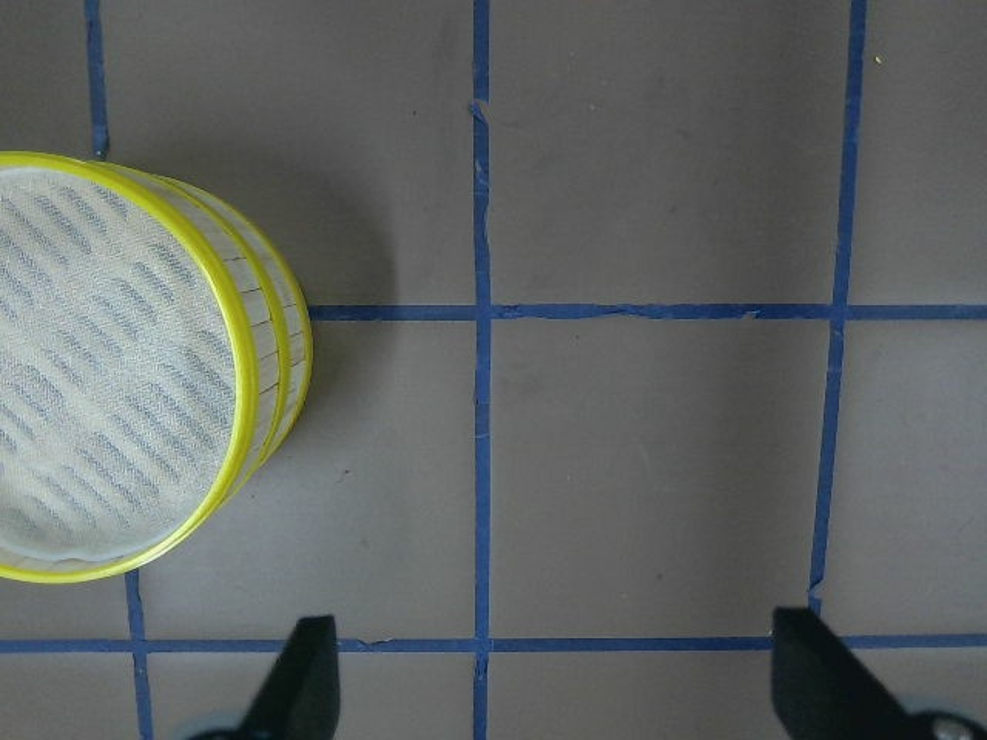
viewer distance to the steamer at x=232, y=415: 38.8 centimetres
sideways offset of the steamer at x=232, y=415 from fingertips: 15.6 centimetres to the left
